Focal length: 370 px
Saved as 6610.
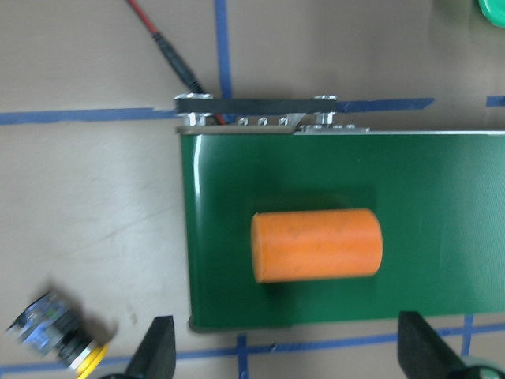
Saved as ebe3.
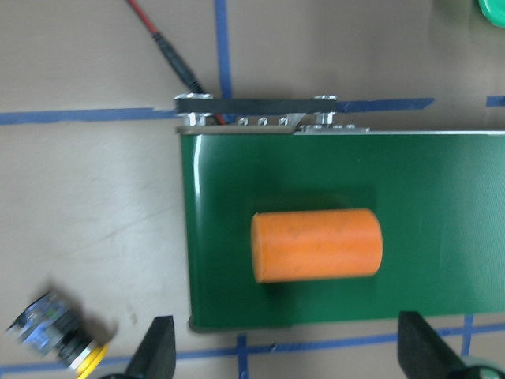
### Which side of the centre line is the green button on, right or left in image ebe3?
right

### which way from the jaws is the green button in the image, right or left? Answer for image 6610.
right

